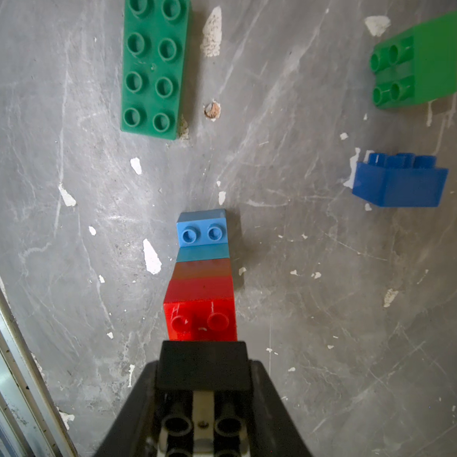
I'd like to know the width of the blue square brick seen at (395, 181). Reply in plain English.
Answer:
1.1 inches
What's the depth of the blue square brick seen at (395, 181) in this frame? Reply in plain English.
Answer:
Looks like 5.4 inches.
